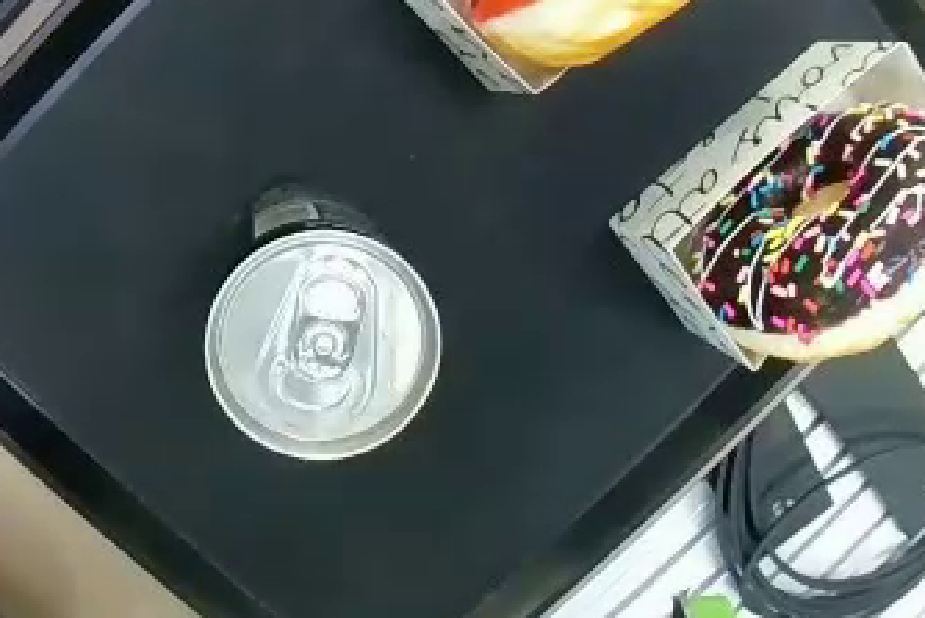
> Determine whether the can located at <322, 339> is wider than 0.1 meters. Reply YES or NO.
NO.
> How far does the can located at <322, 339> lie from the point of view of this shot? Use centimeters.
About 21.6 centimeters.
